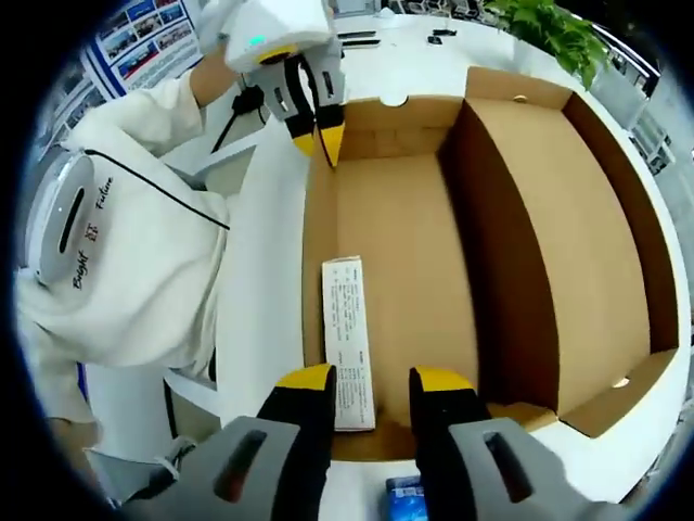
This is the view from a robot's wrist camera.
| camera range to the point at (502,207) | 15.6 centimetres. |
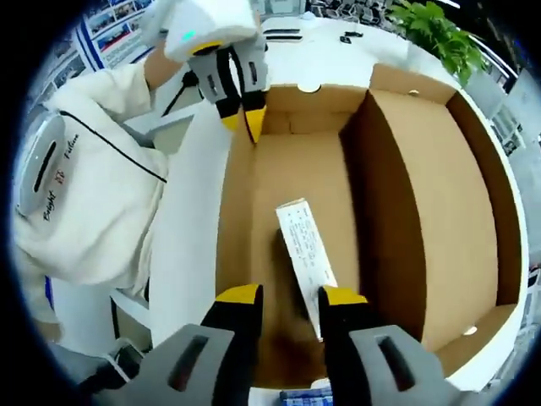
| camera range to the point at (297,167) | 23.1 centimetres. |
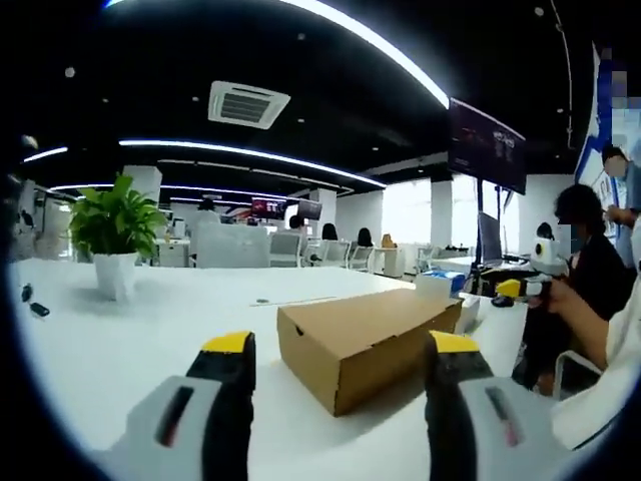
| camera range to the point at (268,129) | 294.6 centimetres. |
